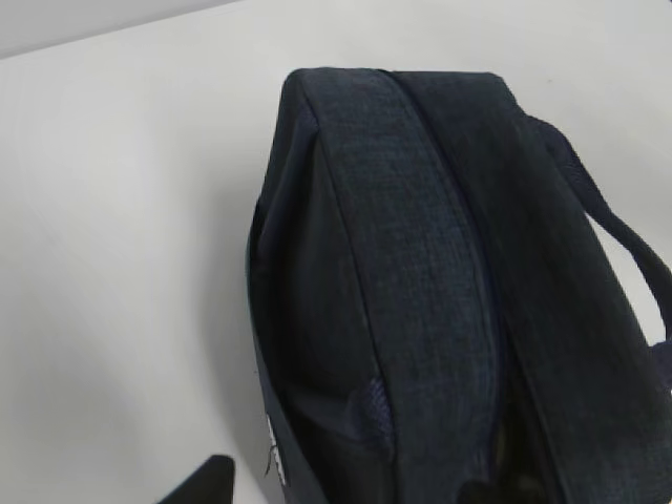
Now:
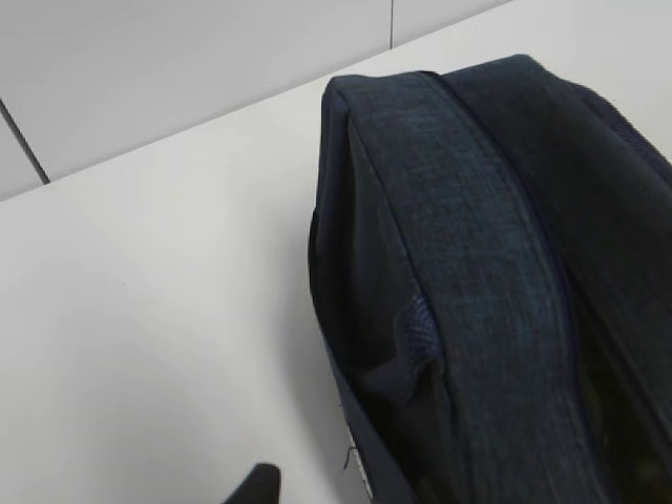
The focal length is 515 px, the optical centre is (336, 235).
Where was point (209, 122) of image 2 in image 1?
[128, 32]
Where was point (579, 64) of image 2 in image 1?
[522, 29]
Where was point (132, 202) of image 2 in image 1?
[34, 122]
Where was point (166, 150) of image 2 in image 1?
[75, 61]
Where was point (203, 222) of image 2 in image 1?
[119, 157]
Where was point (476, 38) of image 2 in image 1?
out of view
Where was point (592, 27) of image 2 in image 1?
out of view
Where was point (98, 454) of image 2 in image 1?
[3, 409]
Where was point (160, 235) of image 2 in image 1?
[68, 168]
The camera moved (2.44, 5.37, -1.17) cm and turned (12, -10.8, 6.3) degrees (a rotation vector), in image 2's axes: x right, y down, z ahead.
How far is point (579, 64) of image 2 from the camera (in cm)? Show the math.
In image 1: (522, 29)
Lens distortion: small
With the camera's turn undone = (522, 29) rotated by (-12, 10.8, -6.3) degrees = (605, 110)
Parallax in y = 110 - 64 = 46 px
Pixels from centre = 110 - 235 = -125 px
Depth = (focal length × move down - pixels from centre × move ahead) / parallax = (515 × 5.37 - (-125) × (-1.17)) / 46 = (2765.55 - 146.25) / 46 = 2619.3 / 46 = 56.9 cm
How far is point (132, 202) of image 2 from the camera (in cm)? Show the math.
In image 1: (34, 122)
Lens distortion: small
With the camera's turn undone = (34, 122) rotated by (-12, 10.8, -6.3) degrees = (153, 262)
Parallax in y = 262 - 202 = 60 px
Pixels from centre = 262 - 235 = 27 px
Depth = (focal length × move down - pixels from centre × move ahead) / parallax = (515 × 5.37 - 27 × (-1.17)) / 60 = (2765.55 - (-31.59)) / 60 = 2797.14 / 60 = 46.6 cm
